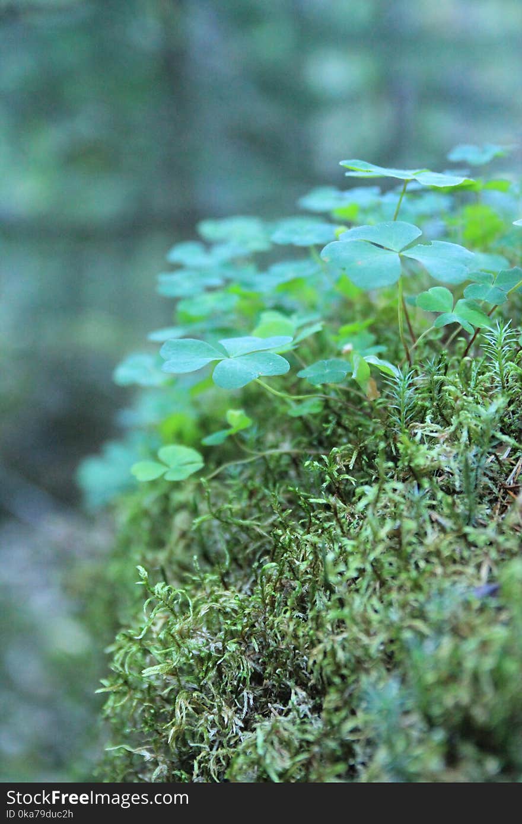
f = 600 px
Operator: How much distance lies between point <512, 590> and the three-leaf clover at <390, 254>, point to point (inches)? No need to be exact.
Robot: 3 in
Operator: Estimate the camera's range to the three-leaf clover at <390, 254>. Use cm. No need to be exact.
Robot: 13 cm
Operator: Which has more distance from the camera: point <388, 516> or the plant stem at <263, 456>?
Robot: the plant stem at <263, 456>
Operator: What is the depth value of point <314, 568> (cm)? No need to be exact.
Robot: 12 cm
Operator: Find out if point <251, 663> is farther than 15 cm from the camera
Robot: no
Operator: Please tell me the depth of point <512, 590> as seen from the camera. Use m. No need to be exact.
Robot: 0.09 m
